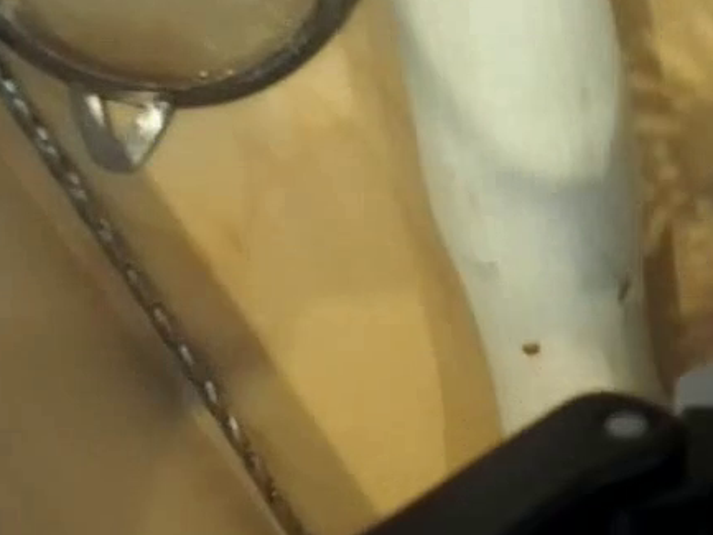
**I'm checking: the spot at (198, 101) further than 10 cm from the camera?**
Yes

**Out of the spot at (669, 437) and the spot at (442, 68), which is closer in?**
spot at (669, 437)

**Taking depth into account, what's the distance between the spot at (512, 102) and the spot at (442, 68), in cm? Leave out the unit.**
1.3

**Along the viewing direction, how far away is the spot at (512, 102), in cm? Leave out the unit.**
19.5

